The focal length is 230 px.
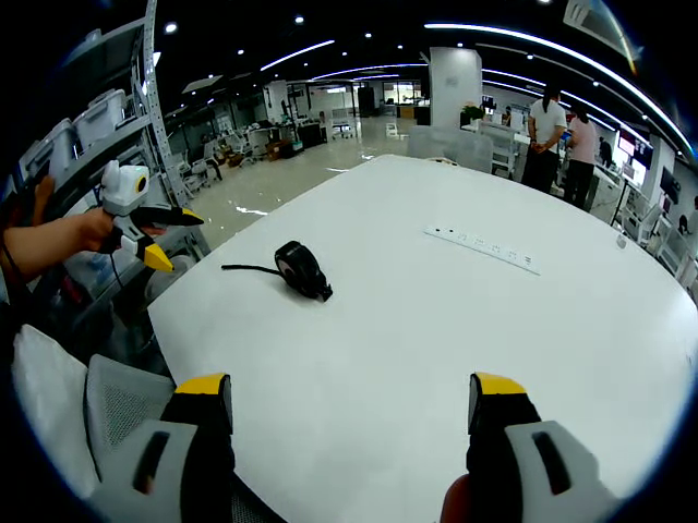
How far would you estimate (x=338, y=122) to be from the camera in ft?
16.35

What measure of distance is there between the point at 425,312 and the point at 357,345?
0.398 ft

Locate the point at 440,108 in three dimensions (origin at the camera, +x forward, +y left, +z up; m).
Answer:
(4.187, -2.030, 3.783)

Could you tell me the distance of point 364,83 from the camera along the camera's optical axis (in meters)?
4.58

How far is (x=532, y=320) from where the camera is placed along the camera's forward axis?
11.92 inches

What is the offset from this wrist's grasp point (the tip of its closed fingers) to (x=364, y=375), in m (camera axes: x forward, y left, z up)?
(0.158, -0.011, -0.079)

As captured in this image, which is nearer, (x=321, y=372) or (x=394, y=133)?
(x=321, y=372)

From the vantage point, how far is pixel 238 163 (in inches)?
172.32

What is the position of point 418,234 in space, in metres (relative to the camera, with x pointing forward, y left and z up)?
(0.508, -0.147, 0.078)

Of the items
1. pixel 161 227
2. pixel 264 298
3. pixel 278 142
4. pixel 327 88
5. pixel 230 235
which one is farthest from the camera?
pixel 327 88

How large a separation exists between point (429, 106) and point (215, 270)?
5941 millimetres

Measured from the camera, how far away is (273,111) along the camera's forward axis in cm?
460.9

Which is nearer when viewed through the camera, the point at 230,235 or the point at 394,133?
the point at 230,235

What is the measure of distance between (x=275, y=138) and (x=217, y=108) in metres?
2.18

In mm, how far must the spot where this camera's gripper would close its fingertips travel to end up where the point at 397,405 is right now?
169

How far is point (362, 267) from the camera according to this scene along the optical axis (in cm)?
44.0

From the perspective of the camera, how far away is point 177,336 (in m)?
0.34

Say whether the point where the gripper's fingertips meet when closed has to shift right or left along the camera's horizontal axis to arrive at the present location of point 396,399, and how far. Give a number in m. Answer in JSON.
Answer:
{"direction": "right", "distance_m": 0.050}

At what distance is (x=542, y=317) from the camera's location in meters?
0.30

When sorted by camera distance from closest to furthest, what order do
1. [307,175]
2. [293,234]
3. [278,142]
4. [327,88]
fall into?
1. [293,234]
2. [307,175]
3. [278,142]
4. [327,88]

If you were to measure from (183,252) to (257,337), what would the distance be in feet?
5.53

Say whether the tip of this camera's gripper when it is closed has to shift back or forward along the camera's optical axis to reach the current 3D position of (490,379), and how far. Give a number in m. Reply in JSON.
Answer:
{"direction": "back", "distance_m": 0.041}

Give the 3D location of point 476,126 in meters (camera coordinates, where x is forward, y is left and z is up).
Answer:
(2.490, -1.741, 2.028)

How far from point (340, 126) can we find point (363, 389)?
6.02m

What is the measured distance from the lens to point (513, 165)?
2.06 m

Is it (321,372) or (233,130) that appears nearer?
(321,372)

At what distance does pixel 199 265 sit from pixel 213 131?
237.28 inches
